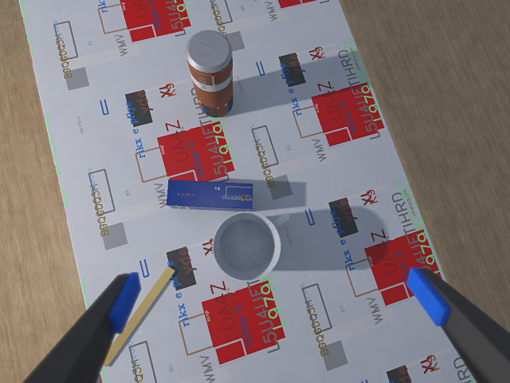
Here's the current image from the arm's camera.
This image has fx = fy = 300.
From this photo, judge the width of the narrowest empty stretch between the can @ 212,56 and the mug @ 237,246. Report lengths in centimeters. 15.6 centimeters.
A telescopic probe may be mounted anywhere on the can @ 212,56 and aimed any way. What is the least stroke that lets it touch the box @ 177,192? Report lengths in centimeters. 10.7 centimeters.
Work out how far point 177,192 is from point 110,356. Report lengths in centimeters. 23.4 centimeters.
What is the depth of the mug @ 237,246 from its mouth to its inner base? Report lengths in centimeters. 7.6 centimeters.
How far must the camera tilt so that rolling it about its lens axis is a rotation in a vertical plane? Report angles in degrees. 80°.
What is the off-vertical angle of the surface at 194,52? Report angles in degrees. 89°.
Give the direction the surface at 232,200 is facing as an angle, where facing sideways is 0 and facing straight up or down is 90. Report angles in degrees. 90°.
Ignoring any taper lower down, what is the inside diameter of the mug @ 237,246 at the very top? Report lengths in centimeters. 7.9 centimeters.
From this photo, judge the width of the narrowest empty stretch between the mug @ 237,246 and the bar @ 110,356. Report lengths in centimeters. 6.7 centimeters.
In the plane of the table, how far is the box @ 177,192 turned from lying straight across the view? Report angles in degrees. 2°.
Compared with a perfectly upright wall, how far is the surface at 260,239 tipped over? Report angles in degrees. 90°.
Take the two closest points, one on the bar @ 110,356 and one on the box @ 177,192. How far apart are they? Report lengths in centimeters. 8.1 centimeters.
